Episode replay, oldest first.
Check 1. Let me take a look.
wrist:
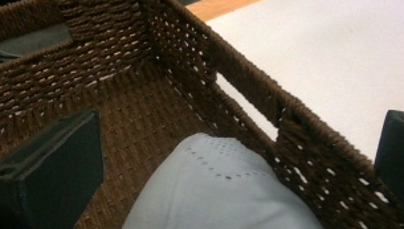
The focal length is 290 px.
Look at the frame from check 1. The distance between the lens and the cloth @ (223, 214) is 15 cm.
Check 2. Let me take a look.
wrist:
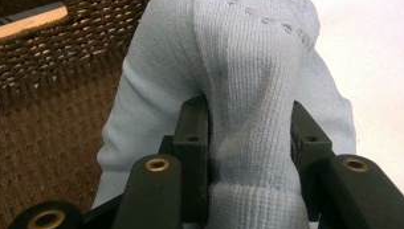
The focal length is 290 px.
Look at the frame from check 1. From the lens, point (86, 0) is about 29 cm away.
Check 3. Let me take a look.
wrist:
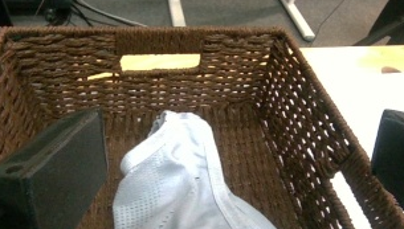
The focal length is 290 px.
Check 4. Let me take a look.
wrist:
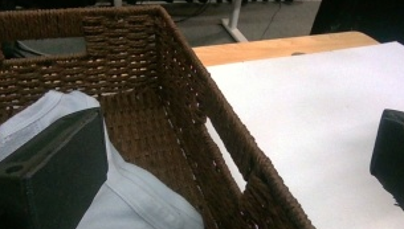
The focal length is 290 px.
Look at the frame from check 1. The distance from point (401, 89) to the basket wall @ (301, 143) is 24 cm.
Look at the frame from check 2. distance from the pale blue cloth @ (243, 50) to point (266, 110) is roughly 2 cm
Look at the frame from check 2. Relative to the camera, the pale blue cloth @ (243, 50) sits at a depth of 8 cm.
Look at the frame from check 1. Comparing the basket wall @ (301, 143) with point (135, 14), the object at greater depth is point (135, 14).
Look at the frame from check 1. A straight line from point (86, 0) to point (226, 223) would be 25 cm long.
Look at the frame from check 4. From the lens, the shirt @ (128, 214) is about 19 cm away.
